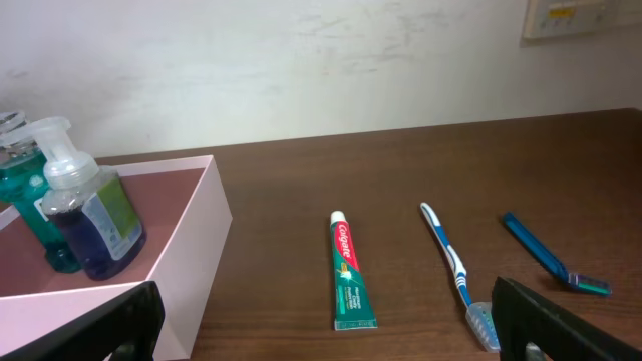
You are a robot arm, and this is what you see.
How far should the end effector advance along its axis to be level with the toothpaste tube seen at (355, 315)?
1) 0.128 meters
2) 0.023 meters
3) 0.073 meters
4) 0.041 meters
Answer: 1)
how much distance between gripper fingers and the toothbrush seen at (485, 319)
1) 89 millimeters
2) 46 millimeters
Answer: 2)
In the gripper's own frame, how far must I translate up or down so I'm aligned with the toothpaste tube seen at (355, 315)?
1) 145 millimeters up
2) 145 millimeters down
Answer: 2)
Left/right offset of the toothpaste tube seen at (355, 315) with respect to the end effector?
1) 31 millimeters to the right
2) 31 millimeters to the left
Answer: 1)
